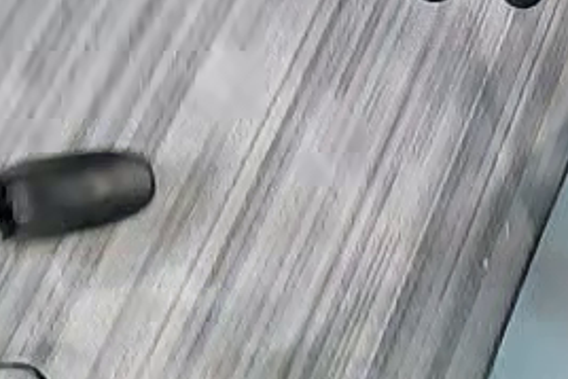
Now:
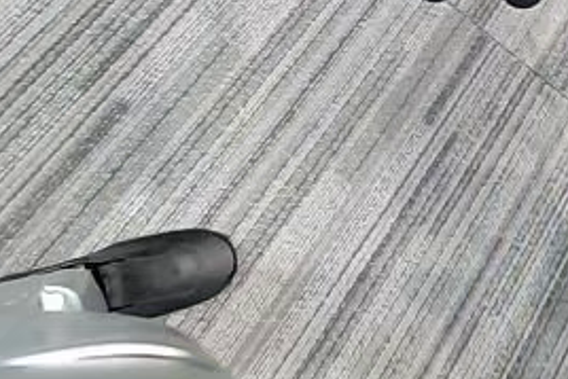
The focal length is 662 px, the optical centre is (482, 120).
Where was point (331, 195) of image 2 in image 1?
[227, 65]
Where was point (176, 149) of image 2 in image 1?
[43, 36]
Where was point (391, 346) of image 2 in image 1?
[315, 203]
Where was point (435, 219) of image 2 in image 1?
[341, 76]
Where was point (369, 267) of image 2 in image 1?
[281, 133]
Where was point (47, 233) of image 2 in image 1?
out of view
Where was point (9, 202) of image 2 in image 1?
out of view
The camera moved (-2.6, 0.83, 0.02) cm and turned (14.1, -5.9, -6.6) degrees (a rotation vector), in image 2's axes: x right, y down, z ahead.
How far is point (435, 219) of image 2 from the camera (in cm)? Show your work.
In image 1: (341, 76)
Lens distortion: small
Without the rotation = (341, 76) rotated by (-14.1, 5.9, 6.6) degrees = (406, 227)
Shift in x = 406 - 435 = -29 px
Pixels from centre = 406 - 482 = -76 px
Depth = (focal length · move right - pixels from centre · move ahead) / shift = (662 · (-2.6) - (-76) · 0.02) / (-29) = (-1721.2 - (-1.52)) / (-29) = -1719.68 / (-29) = 59.3 cm
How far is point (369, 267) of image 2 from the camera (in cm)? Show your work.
In image 1: (281, 133)
Lens distortion: small
Without the rotation = (281, 133) rotated by (-14.1, 5.9, 6.6) degrees = (339, 278)
Shift in x = 339 - 369 = -30 px
Pixels from centre = 339 - 482 = -143 px
Depth = (focal length · move right - pixels from centre · move ahead) / shift = (662 · (-2.6) - (-143) · 0.02) / (-30) = (-1721.2 - (-2.86)) / (-30) = -1718.34 / (-30) = 57.3 cm
